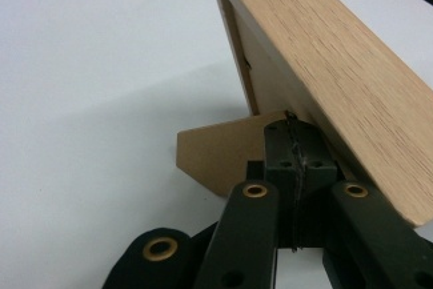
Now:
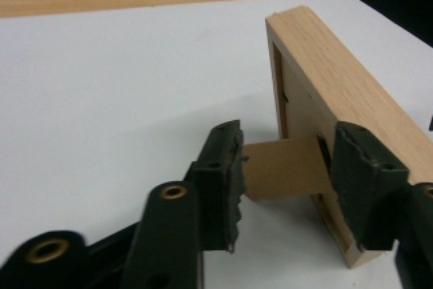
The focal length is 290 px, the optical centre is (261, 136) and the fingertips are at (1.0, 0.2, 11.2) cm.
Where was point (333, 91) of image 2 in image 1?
[299, 43]
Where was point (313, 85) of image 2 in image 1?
[271, 39]
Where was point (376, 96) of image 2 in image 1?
[365, 50]
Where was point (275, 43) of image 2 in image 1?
out of view
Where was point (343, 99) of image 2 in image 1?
[314, 55]
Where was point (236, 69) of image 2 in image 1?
[199, 35]
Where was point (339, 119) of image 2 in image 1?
[308, 86]
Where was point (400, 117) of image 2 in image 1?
[402, 76]
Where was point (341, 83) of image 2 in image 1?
[311, 31]
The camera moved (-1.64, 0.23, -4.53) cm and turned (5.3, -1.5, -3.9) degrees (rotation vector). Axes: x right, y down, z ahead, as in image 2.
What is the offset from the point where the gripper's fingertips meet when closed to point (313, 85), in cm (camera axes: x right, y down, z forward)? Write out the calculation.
In image 1: (271, 39)
Lens distortion: small
Without the rotation = (271, 39) rotated by (-5.3, 1.5, 3.9) degrees = (284, 69)
Shift in x = 284 - 313 = -29 px
Pixels from centre = 284 - 261 = 23 px
Depth = (focal length * move right - pixels from centre * move ahead) / shift = (290 * (-1.64) - 23 * (-4.53)) / (-29) = (-475.6 - (-104.19)) / (-29) = -371.41 / (-29) = 12.8 cm
Right of the camera = (x - centre x) * depth / focal length = (313 - 261) * 12.8 / 290 = 2.3 cm
Down from the camera = (y - centre y) * depth / focal length = (85 - 136) * 12.8 / 290 = -2.3 cm
Offset = (right, down, depth) - fingertips = (2.3, -2.3, 12.8) - (1.0, 0.2, 11.2) = (1.3, -2.5, 1.6) cm
Between the fingers? no
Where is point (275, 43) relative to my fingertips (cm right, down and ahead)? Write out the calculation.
In image 1: out of view, so can't triangulate
Depth ≈ 16.4 cm
Right of the camera = (x - centre x) * depth / focal length = (275 - 261) * 16.4 / 290 = 0.8 cm
Down from the camera = (y - centre y) * depth / focal length = (43 - 136) * 16.4 / 290 = -5.3 cm
Offset = (right, down, depth) - fingertips = (0.8, -5.3, 16.4) - (1.0, 0.2, 11.2) = (-0.2, -5.5, 5.2) cm
Between the fingers? no
